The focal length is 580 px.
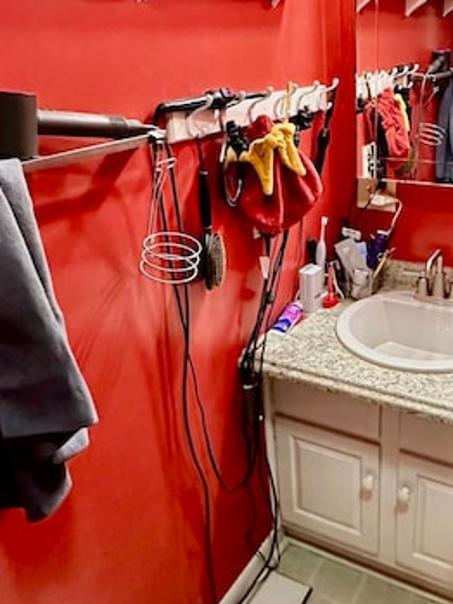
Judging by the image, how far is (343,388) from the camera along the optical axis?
1.53 meters

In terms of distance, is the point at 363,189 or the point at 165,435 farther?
the point at 363,189

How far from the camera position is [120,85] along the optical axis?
1179 millimetres

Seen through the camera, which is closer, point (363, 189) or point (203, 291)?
point (203, 291)

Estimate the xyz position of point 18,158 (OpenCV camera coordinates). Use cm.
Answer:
(-32, -23, 98)

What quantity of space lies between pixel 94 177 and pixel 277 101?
0.65 meters

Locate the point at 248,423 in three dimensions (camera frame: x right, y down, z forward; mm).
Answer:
(87, 362, 1803)

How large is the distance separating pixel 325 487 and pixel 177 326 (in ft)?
2.59

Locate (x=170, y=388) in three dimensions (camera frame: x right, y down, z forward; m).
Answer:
(-0.12, 0.21, 1.48)

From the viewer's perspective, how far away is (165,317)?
1.41m

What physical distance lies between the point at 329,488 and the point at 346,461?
145mm

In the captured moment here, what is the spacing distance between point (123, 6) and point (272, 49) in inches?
21.2

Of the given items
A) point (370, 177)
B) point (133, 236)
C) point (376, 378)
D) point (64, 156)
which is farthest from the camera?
point (370, 177)

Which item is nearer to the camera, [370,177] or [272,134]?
[272,134]

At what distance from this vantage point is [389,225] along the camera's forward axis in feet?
6.47

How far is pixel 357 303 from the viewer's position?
6.24ft

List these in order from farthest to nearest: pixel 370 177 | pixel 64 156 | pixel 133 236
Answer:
pixel 370 177, pixel 133 236, pixel 64 156

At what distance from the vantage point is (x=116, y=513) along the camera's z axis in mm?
1394

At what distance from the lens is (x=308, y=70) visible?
67.9 inches

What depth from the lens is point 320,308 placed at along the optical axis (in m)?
1.91

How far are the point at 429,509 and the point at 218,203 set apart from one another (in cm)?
106

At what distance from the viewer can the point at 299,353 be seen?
1.68m

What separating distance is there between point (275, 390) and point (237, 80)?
0.92m
